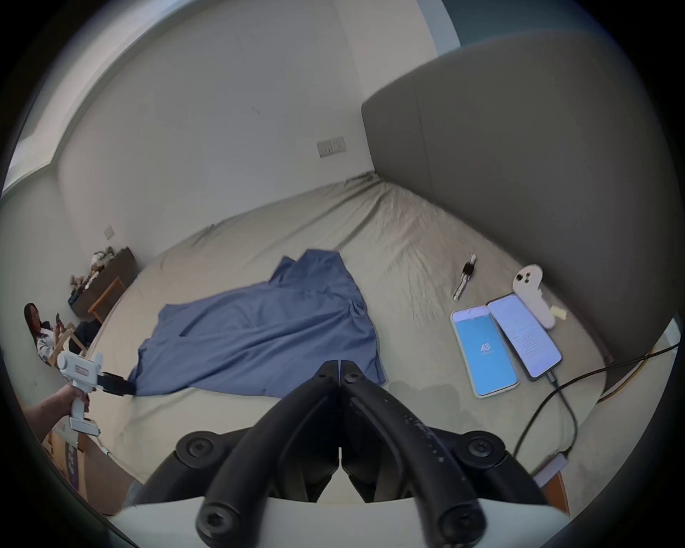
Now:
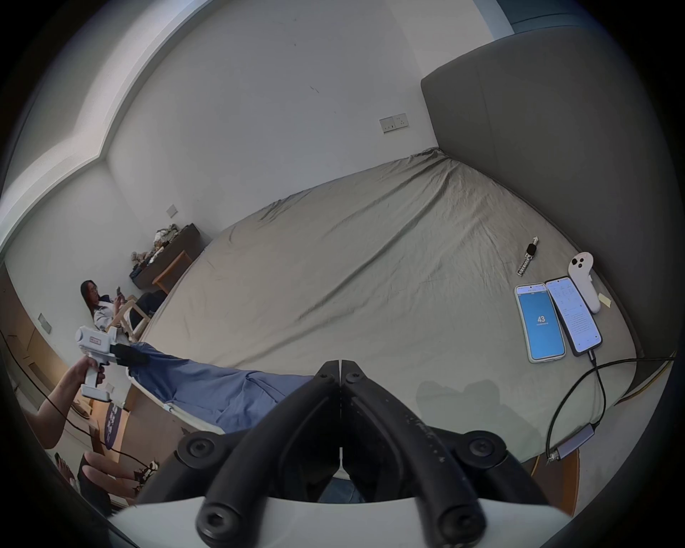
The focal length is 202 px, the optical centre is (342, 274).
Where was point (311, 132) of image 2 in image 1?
[248, 154]
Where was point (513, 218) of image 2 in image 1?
[448, 237]
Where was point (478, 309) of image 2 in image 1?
[407, 343]
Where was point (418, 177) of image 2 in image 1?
[350, 200]
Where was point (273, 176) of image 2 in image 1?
[208, 199]
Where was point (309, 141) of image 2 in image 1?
[245, 163]
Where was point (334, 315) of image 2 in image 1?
[249, 355]
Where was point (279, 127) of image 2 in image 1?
[216, 148]
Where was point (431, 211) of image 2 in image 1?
[358, 236]
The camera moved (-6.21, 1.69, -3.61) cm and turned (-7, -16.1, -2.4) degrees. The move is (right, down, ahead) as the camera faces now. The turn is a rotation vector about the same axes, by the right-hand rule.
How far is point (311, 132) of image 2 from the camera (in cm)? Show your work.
Same point in image 1: (248, 154)
Lens distortion: too large to triangulate
Estimated depth: about 112.2 cm
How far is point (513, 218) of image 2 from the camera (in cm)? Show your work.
Same point in image 1: (448, 237)
Lens distortion: too large to triangulate
Estimated depth: about 41.3 cm
